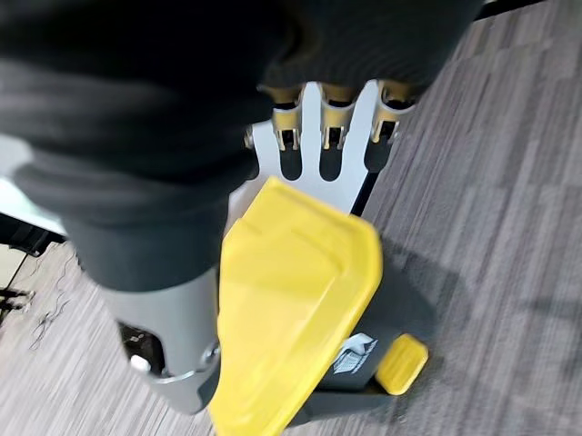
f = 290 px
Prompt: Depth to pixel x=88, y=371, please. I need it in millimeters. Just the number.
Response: 1364

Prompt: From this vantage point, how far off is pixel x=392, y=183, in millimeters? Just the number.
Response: 817

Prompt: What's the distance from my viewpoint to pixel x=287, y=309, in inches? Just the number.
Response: 14.3

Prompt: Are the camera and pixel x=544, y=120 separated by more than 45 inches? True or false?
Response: false

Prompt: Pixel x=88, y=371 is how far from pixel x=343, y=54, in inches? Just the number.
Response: 68.8

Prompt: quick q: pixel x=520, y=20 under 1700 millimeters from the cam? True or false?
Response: true

